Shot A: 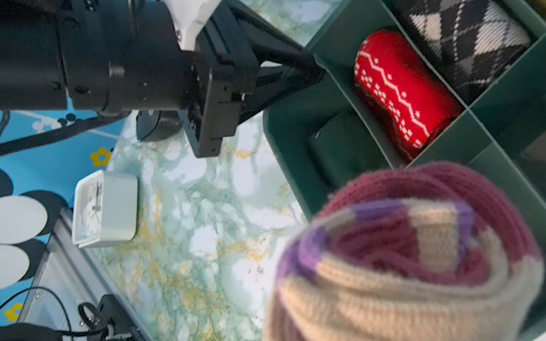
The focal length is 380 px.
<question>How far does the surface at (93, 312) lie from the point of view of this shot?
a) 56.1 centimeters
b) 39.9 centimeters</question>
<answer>a</answer>
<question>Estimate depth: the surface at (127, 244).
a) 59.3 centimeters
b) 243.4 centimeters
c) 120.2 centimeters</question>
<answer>a</answer>
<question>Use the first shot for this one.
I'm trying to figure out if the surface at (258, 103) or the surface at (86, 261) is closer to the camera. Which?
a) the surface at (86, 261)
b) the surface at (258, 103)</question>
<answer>b</answer>
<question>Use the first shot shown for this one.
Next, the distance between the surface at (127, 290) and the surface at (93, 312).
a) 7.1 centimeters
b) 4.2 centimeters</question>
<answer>b</answer>
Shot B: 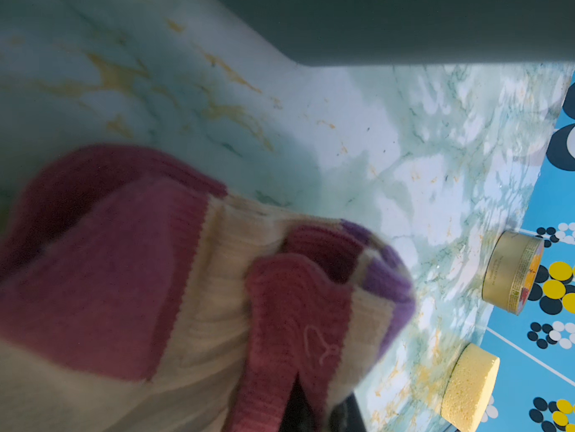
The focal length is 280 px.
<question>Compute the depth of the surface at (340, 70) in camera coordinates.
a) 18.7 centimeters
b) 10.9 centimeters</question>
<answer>b</answer>
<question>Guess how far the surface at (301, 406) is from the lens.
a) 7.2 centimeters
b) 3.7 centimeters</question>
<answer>a</answer>
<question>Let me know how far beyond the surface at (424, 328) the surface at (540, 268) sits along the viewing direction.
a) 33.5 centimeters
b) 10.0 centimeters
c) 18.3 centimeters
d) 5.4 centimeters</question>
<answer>c</answer>
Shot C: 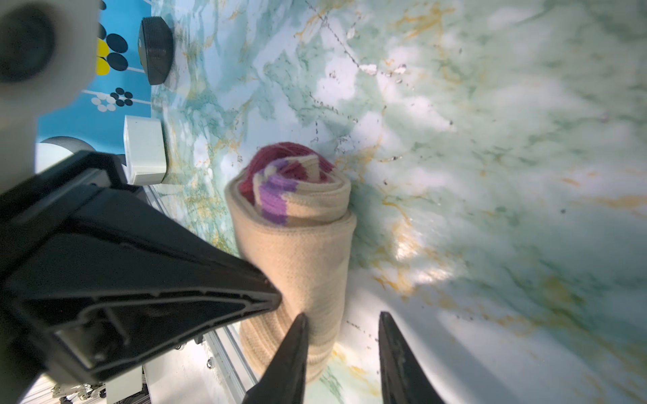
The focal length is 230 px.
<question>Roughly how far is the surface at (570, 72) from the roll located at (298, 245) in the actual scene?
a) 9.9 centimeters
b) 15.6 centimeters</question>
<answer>a</answer>
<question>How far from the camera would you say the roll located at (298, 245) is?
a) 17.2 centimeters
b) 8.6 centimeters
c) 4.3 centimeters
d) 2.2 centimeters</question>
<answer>b</answer>
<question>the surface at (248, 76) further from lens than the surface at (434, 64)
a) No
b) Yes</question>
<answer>b</answer>
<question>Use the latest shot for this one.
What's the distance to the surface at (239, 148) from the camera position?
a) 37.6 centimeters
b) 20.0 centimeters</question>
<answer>b</answer>
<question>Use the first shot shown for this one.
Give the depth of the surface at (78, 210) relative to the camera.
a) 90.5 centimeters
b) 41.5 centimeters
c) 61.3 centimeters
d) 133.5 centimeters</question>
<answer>c</answer>
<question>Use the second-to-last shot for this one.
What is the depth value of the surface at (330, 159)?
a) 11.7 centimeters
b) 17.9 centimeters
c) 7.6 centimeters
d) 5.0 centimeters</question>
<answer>a</answer>
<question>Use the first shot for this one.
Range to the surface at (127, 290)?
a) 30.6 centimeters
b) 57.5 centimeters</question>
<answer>b</answer>
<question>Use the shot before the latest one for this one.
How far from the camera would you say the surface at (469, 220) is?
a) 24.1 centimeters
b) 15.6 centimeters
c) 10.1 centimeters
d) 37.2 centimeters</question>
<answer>a</answer>
